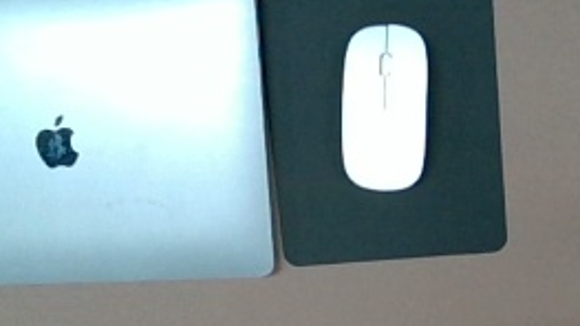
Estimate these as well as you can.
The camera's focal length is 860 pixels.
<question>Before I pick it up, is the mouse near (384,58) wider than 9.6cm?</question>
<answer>No</answer>
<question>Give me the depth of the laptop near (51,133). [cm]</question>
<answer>Around 60.6cm</answer>
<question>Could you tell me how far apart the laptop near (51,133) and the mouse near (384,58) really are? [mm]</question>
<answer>Around 244mm</answer>
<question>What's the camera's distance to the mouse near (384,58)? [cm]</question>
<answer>Around 58.4cm</answer>
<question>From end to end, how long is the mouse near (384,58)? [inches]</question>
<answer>Around 4.4in</answer>
